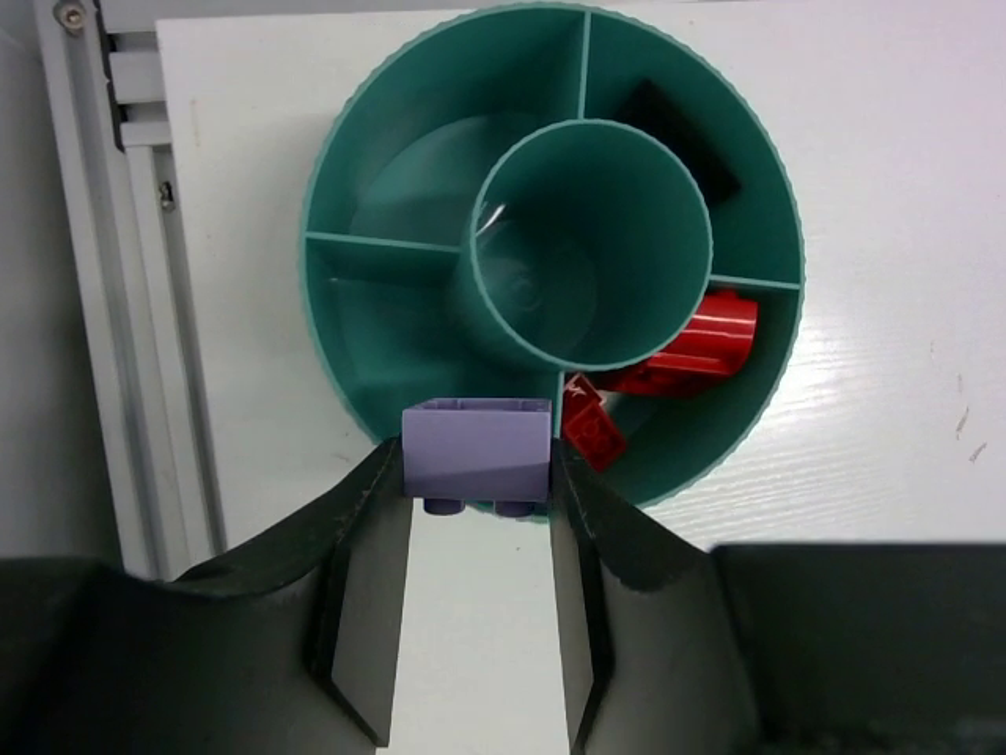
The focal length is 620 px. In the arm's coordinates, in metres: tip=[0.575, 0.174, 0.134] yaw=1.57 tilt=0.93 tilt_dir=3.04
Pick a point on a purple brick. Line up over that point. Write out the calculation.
Purple brick: pixel (469, 449)
Where the gripper would land: (481, 454)
Offset right in the picture ≈ -0.004 m
Offset up in the picture ≈ 0.003 m
Picture right, in the arm's axes = (cos(yaw), sin(yaw)) = (cos(1.57), sin(1.57)) = (0.001, 1.000)
Picture up, in the arm's axes = (-sin(yaw), cos(yaw)) = (-1.000, 0.001)
Move = offset right × picture right + offset up × picture up = -0.004 × (0.001, 1.000) + 0.003 × (-1.000, 0.001) = (-0.003, -0.004) m
Goal = tip + move = (0.575, 0.174) + (-0.003, -0.004) = (0.572, 0.170) m
Length of the move = √((-0.003)² + (-0.004)²) = 0.005 m
Lined up already (within 0.02 m)? 0.005 < 0.02, so yes
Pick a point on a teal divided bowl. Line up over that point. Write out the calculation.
Teal divided bowl: pixel (505, 239)
Where the gripper would land: (481, 454)
Offset right in the picture ≈ 0.017 m
Offset up in the picture ≈ 0.077 m
Picture right, in the arm's axes = (cos(yaw), sin(yaw)) = (cos(1.57), sin(1.57)) = (0.001, 1.000)
Picture up, in the arm's axes = (-sin(yaw), cos(yaw)) = (-1.000, 0.001)
Move = offset right × picture right + offset up × picture up = 0.017 × (0.001, 1.000) + 0.077 × (-1.000, 0.001) = (-0.077, 0.017) m
Goal = tip + move = (0.575, 0.174) + (-0.077, 0.017) = (0.498, 0.191) m
Length of the move = √((-0.077)² + 0.017²) = 0.079 m
Lined up already (within 0.02 m)? 0.079 ≥ 0.02, so no
